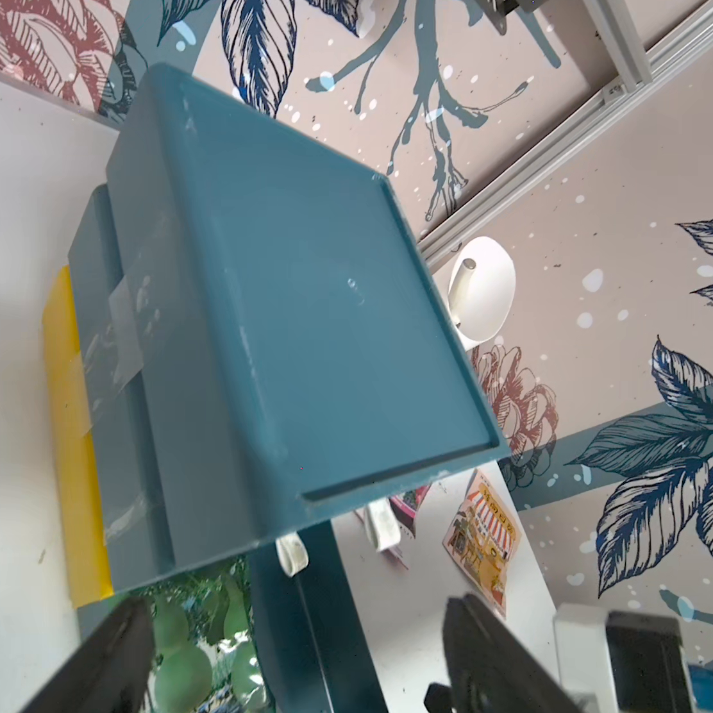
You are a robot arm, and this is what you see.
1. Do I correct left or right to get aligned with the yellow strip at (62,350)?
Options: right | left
left
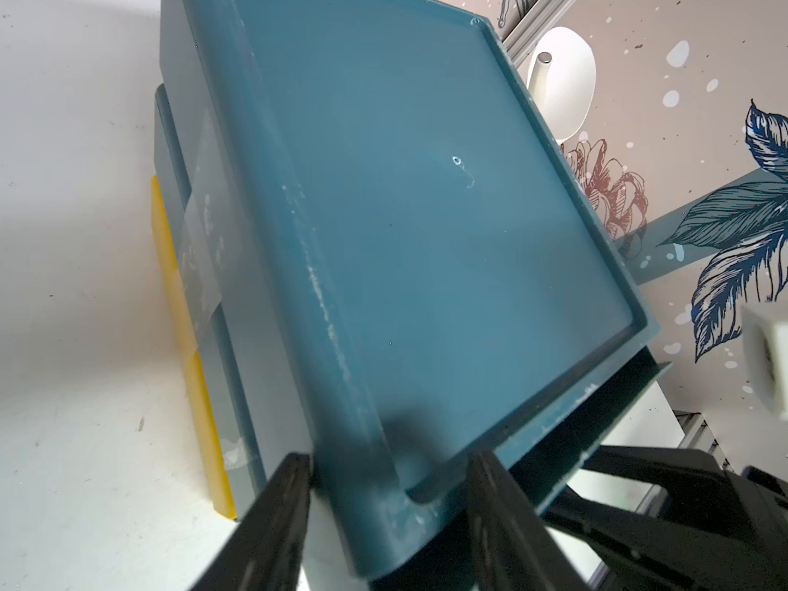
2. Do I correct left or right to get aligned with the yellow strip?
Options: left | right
left
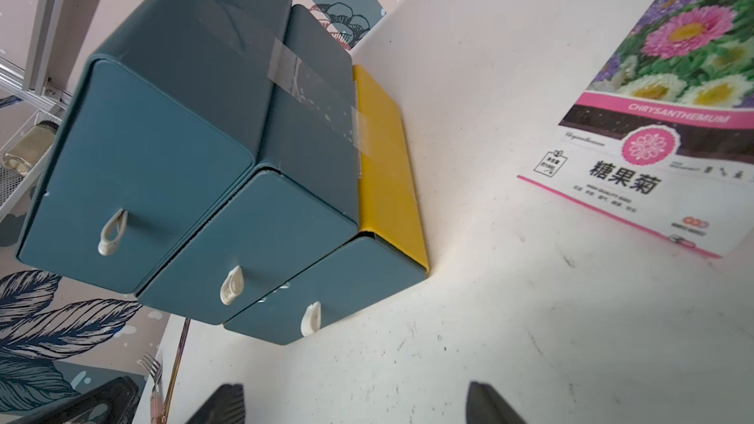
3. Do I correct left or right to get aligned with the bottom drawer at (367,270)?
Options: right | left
right
